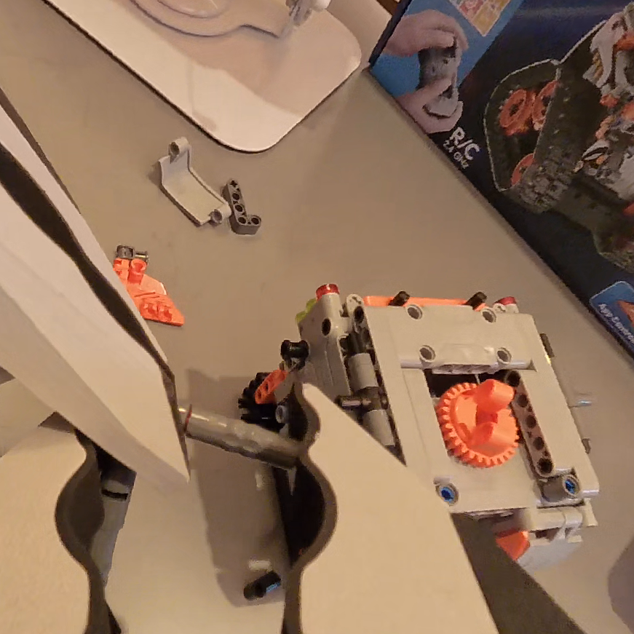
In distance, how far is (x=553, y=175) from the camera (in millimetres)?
425

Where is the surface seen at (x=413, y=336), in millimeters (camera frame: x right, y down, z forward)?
(30, 9, 208)

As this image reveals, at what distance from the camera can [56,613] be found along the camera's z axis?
6.3 cm

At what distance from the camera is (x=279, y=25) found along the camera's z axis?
1.436ft

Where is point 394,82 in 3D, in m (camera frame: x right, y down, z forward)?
(0.045, -0.153, 0.466)

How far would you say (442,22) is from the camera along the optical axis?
1.412 feet

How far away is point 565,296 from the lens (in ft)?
1.443

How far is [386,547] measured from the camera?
3.33 inches

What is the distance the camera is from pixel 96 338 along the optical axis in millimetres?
100

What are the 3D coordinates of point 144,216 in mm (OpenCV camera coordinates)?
(-93, -51, 317)

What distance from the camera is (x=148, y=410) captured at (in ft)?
0.356

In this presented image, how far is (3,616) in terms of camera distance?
0.202 feet
